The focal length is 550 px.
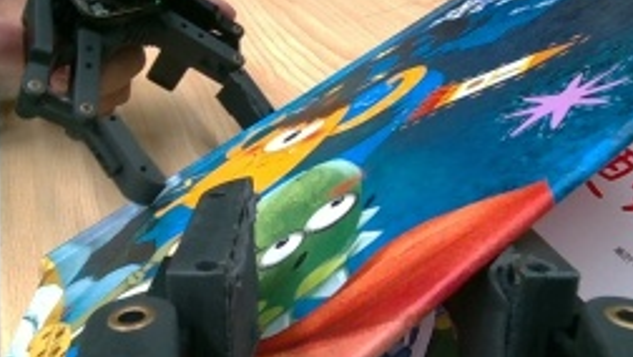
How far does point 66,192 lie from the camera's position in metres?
0.30

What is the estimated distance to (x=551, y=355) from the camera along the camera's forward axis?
73 millimetres

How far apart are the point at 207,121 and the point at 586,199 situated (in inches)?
8.90

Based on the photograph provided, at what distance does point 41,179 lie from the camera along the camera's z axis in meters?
0.32

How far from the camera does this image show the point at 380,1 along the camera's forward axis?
19.29 inches

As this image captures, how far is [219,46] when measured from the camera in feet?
0.97

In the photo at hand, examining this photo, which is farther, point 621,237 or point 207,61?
point 207,61

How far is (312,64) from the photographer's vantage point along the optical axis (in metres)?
0.41

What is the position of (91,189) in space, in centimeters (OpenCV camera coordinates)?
(-12.8, 0.6, 30.6)

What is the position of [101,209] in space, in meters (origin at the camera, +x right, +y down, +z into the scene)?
(-0.117, 0.017, 0.293)

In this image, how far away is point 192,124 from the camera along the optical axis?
1.159 ft

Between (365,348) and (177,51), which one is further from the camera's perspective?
(177,51)

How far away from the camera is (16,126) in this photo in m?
0.36

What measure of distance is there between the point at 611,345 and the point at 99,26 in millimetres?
255

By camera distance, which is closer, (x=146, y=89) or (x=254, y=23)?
(x=146, y=89)

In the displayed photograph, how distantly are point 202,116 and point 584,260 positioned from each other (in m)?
0.24
